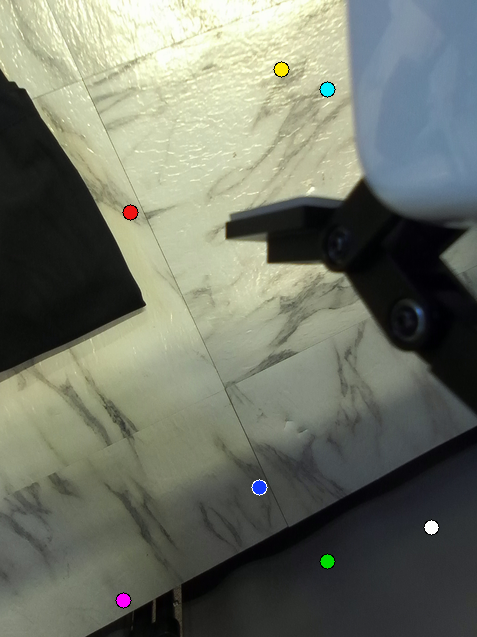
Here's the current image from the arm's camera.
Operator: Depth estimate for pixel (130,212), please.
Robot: 0.432 meters or so.
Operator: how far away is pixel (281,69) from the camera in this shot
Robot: Around 0.431 meters.
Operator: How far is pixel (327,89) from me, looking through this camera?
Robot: About 0.439 meters from the camera.
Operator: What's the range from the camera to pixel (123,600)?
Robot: 0.482 meters from the camera.
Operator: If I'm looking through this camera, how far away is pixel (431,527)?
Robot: I'd estimate 0.456 meters.
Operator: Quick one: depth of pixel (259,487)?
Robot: The depth is 0.485 meters.
